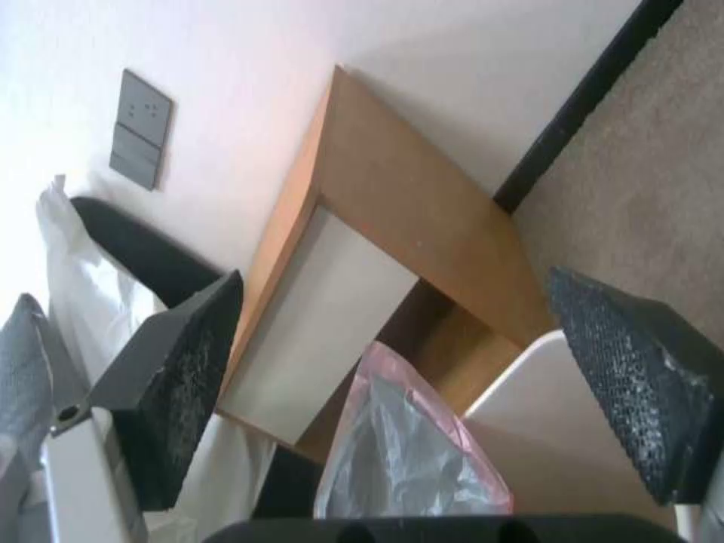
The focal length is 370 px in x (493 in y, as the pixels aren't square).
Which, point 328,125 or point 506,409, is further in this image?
point 328,125

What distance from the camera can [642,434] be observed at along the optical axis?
8.4cm

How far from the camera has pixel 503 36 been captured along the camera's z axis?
613mm

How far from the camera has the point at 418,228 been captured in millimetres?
505

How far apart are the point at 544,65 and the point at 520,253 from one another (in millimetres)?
252

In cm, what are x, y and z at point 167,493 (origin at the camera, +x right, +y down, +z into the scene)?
(-4.3, 3.7, 8.1)

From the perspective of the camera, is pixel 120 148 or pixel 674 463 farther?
pixel 120 148

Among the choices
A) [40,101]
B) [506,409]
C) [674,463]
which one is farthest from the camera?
[40,101]

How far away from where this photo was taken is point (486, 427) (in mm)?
317

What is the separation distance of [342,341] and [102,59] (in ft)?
1.90

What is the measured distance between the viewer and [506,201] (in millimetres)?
765

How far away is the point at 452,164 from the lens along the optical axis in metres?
0.72

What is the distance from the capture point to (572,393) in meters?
0.28

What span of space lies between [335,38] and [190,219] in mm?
445

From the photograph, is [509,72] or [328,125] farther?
[509,72]

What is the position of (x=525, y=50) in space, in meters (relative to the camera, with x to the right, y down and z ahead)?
(0.278, -0.284, 0.622)

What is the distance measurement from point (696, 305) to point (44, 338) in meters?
1.03

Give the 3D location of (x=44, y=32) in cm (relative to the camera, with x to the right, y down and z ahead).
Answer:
(-54.6, -30.8, 62.2)

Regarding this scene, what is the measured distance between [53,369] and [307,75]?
2.022 feet

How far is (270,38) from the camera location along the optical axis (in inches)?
24.49

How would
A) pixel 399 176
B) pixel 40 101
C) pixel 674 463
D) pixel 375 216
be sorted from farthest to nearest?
pixel 40 101, pixel 399 176, pixel 375 216, pixel 674 463

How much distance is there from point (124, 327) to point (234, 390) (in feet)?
1.08

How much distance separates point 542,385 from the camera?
28.2 centimetres
